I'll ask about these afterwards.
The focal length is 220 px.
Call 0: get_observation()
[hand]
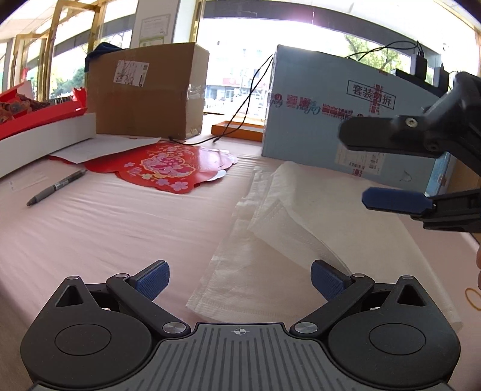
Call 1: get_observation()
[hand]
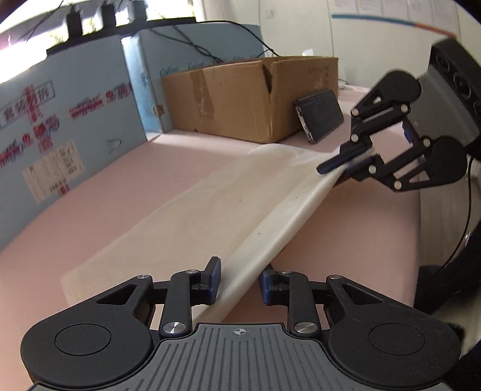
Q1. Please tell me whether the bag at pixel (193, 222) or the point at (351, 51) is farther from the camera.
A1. the point at (351, 51)

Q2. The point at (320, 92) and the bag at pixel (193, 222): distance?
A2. 0.350 metres

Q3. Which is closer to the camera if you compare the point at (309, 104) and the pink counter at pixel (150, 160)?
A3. the point at (309, 104)

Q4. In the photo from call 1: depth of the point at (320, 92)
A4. 0.375 metres

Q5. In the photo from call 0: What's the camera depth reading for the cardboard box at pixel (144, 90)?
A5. 0.546 metres

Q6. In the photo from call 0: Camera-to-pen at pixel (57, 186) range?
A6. 0.260 metres

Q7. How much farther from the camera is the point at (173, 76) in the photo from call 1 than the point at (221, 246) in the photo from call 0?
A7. 0.204 metres

